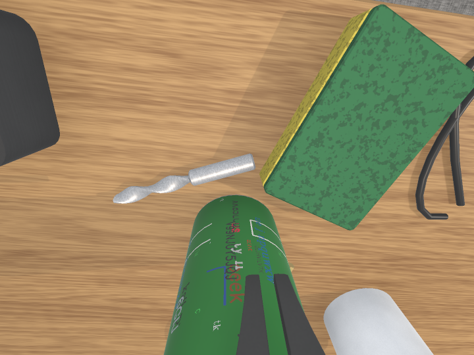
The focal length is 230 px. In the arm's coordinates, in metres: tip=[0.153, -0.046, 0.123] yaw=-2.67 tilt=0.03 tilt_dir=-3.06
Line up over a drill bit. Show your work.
Drill bit: pixel (193, 177)
Going straight down, the gripper lands at: (246, 175)
Offset right in the image ≈ -0.038 m
Offset up in the image ≈ 0.005 m
Image right, in the arm's axes = (cos(yaw), sin(yaw)) = (cos(-2.67), sin(-2.67)) = (-0.891, -0.454)
Image up, in the arm's axes = (-sin(yaw), cos(yaw)) = (0.454, -0.891)
Move = offset right × image right + offset up × image up = -0.038 × (-0.891, -0.454) + 0.005 × (0.454, -0.891) = (0.036, 0.013) m
Target = tip + move = (0.153, -0.046) + (0.036, 0.013) = (0.189, -0.033) m
Distance to move = √(0.036² + 0.013²) = 0.038 m
Lined up before the move (within 0.02 m)? 0.038 ≥ 0.02, so no
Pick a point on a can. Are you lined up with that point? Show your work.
Can: pixel (219, 275)
Going straight down, the gripper lands at: (246, 175)
Offset right in the image ≈ -0.018 m
Offset up in the image ≈ -0.014 m
Image right, in the arm's axes = (cos(yaw), sin(yaw)) = (cos(-2.67), sin(-2.67)) = (-0.891, -0.454)
Image up, in the arm's axes = (-sin(yaw), cos(yaw)) = (0.454, -0.891)
Move = offset right × image right + offset up × image up = -0.018 × (-0.891, -0.454) + (-0.014) × (0.454, -0.891) = (0.010, 0.021) m
Target = tip + move = (0.153, -0.046) + (0.010, 0.021) = (0.163, -0.025) m
Distance to move = √(0.010² + 0.021²) = 0.023 m
Lined up (within 0.02 m)? 0.023 ≥ 0.02, so no
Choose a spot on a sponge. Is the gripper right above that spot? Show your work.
Sponge: pixel (365, 118)
Going straight down, the gripper lands at: (246, 175)
Offset right in the image ≈ 0.065 m
Offset up in the image ≈ 0.044 m
Image right, in the arm's axes = (cos(yaw), sin(yaw)) = (cos(-2.67), sin(-2.67)) = (-0.891, -0.454)
Image up, in the arm's axes = (-sin(yaw), cos(yaw)) = (0.454, -0.891)
Move = offset right × image right + offset up × image up = 0.065 × (-0.891, -0.454) + 0.044 × (0.454, -0.891) = (-0.038, -0.069) m
Target = tip + move = (0.153, -0.046) + (-0.038, -0.069) = (0.115, -0.115) m
Distance to move = √((-0.038)² + (-0.069)²) = 0.079 m
Lined up (within 0.02 m)? 0.079 ≥ 0.02, so no
